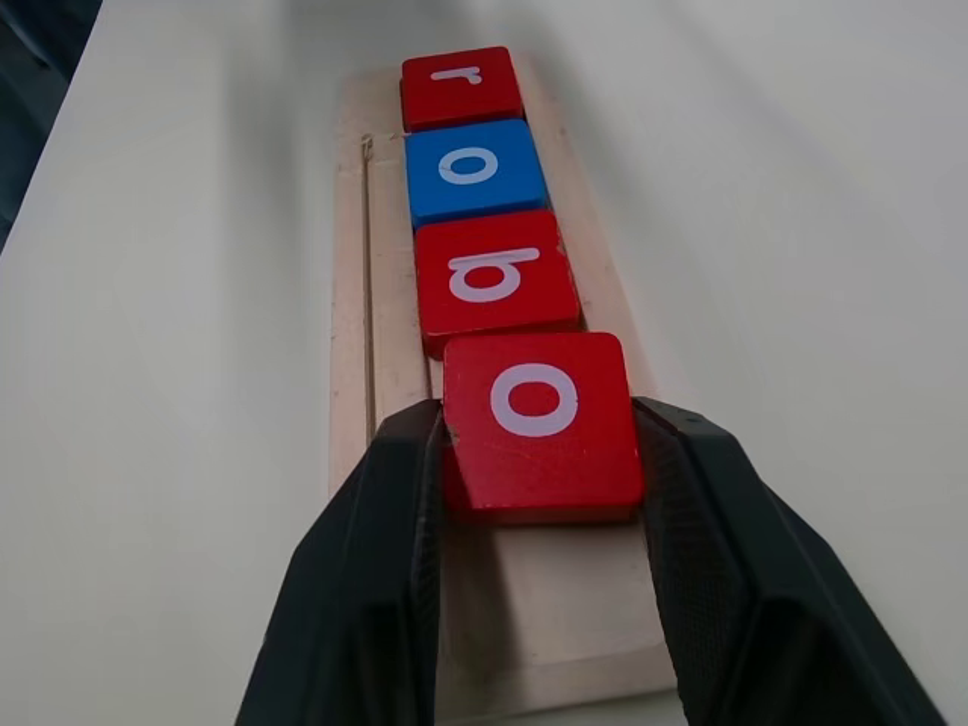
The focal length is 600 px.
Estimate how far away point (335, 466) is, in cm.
11.4
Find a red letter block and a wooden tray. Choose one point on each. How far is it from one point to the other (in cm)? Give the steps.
Red letter block: pixel (536, 404), depth ≈ 9.7 cm
Wooden tray: pixel (549, 620), depth ≈ 9.5 cm
Offset across the image ≈ 3.4 cm
Depth offset = 9.7 - 9.5 = 0.2 cm
Distance = √(offset across the image² + depth offset²) = √(3.4² + 0.2²) = 3.4 cm
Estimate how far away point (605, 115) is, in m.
0.167
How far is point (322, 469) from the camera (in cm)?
11.5
